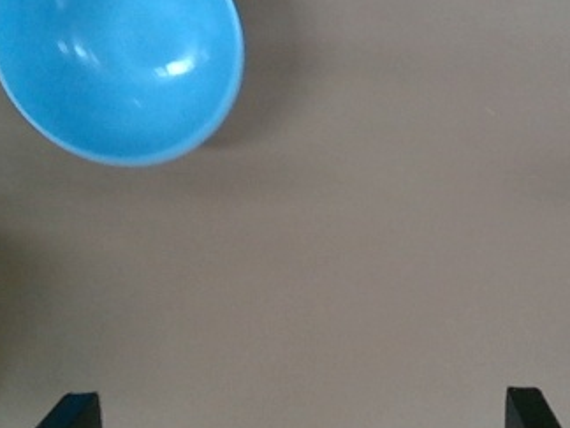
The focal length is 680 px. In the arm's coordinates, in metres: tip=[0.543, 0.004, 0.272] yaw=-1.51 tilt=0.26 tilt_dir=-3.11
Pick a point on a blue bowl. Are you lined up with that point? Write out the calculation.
Blue bowl: pixel (115, 37)
Where the gripper would land: (335, 93)
Offset right in the picture ≈ -0.130 m
Offset up in the picture ≈ 0.040 m
Picture right, in the arm's axes = (cos(yaw), sin(yaw)) = (cos(-1.51), sin(-1.51)) = (0.061, -0.998)
Picture up, in the arm's axes = (-sin(yaw), cos(yaw)) = (0.998, 0.061)
Move = offset right * picture right + offset up * picture up = -0.130 * (0.061, -0.998) + 0.040 * (0.998, 0.061) = (0.032, 0.132) m
Goal = tip + move = (0.543, 0.004) + (0.032, 0.132) = (0.575, 0.136) m
Distance to move = sqrt(0.032^2 + 0.132^2) = 0.136 m
Lined up (within 0.02 m)? 0.136 >= 0.02, so no
